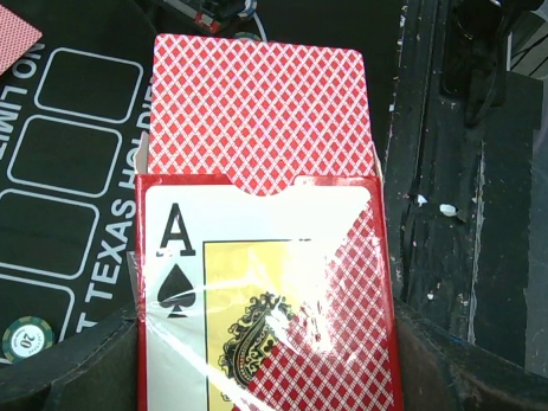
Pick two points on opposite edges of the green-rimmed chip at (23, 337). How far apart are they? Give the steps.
True size ≈ 3.9 cm
Edges: (3, 348), (48, 326)
Size in pixels = √((48 - 3)² + (348 - 326)²) = 50 px
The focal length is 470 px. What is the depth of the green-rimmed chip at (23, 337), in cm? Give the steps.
Distance from the camera = focal length · true size / size in pixels = 470 · 3.9 / 50 = 36.7 cm
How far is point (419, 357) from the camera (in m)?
0.10
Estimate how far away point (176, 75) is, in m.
0.13
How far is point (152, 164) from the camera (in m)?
0.12
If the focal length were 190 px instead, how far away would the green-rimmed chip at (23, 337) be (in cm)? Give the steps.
Distance from the camera = focal length · true size / size in pixels = 190 · 3.9 / 50 = 14.8 cm
